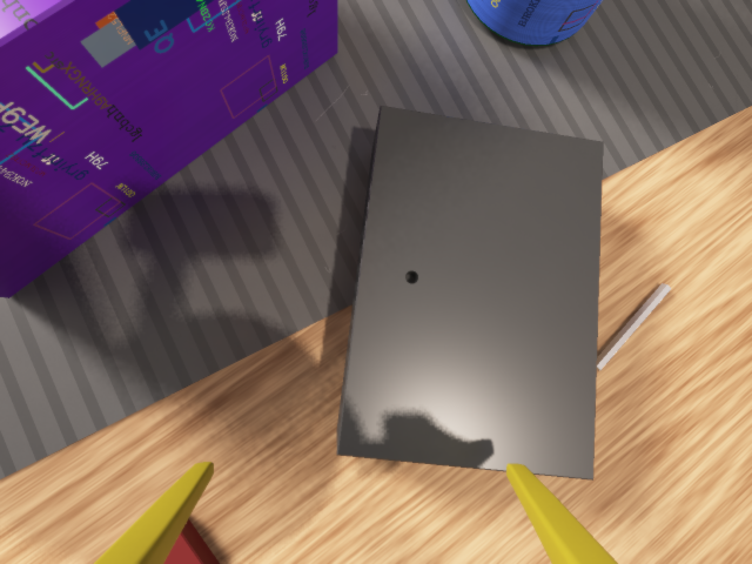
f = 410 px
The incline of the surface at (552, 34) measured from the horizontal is 90°.
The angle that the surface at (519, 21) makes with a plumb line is 0°.
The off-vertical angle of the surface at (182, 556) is 90°.
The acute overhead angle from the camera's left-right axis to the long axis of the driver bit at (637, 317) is 44°.
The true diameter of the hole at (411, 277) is 0.004 m.
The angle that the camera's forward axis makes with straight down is 10°.
